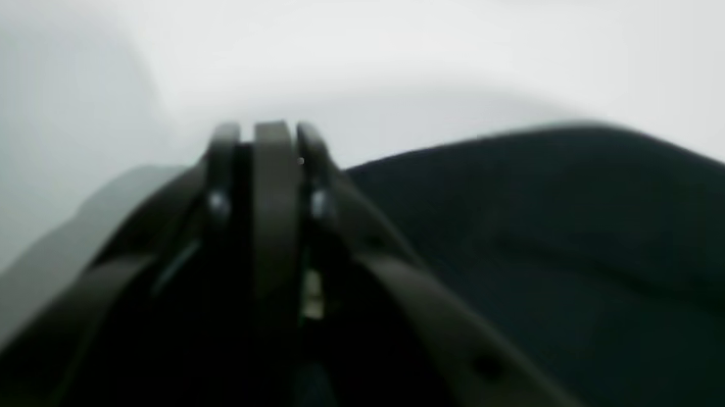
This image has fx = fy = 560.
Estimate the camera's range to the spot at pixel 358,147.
167 mm
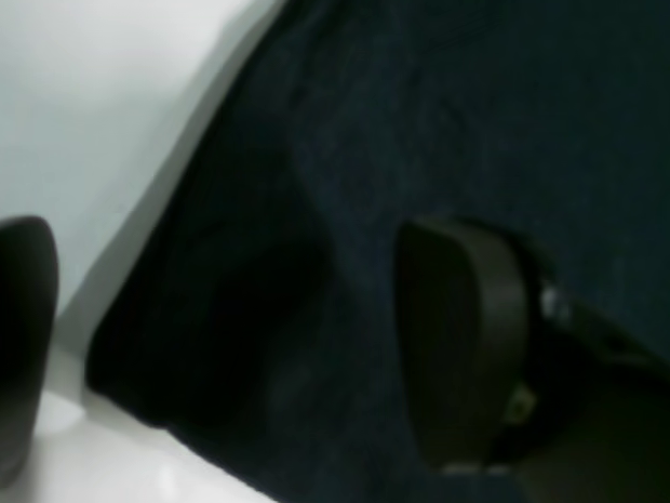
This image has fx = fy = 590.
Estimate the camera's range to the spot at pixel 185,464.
122 mm
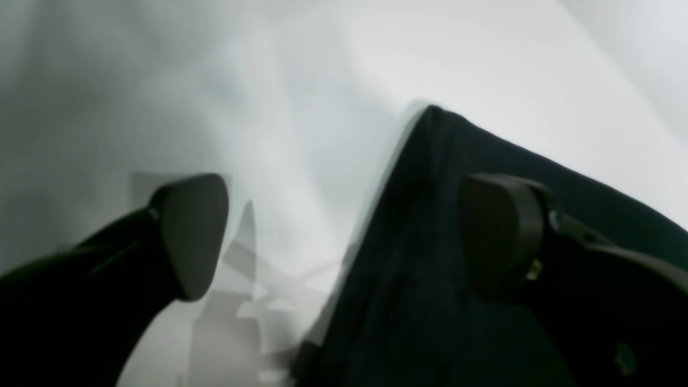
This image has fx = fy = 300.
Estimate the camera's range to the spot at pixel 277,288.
152 mm
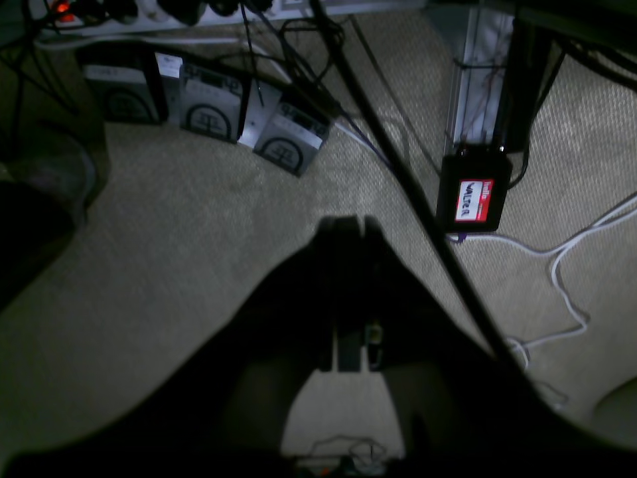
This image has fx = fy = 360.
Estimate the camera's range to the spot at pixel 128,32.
471 mm
